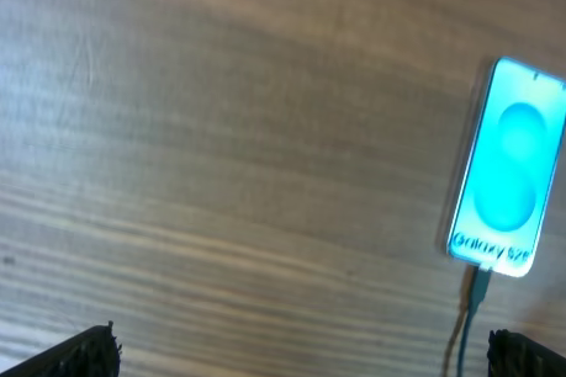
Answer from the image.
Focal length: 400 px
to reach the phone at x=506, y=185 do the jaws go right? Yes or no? yes
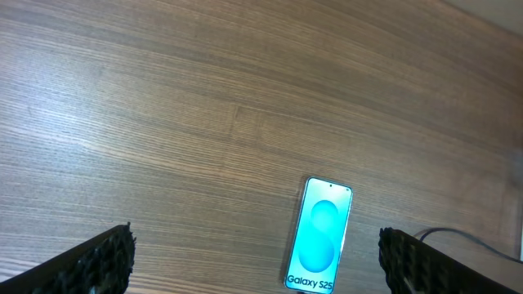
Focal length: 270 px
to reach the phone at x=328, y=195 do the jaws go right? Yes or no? yes
